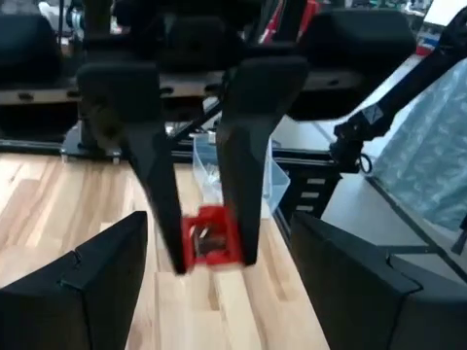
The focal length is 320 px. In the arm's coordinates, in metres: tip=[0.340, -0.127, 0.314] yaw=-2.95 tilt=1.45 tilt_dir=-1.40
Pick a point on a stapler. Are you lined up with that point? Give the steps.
Stapler: at (209, 238)
Going straight down, the gripper lands at: (217, 251)
Gap right in the picture ≈ -0.003 m
Gap up in the picture ≈ 0.005 m
Picture right, in the arm's axes = (cos(yaw), sin(yaw)) = (cos(-2.95), sin(-2.95)) = (-0.982, -0.190)
Picture up, in the arm's axes = (-sin(yaw), cos(yaw)) = (0.190, -0.982)
Move = gap right · picture right + gap up · picture up = -0.003 · (-0.982, -0.190) + 0.005 · (0.190, -0.982) = (0.004, -0.004) m
Target = tip + move = (0.340, -0.127) + (0.004, -0.004) = (0.344, -0.131) m
Length of the move = √(0.004² + (-0.004)²) = 0.006 m
Lined up (within 0.02 m)? 0.006 < 0.02, so yes
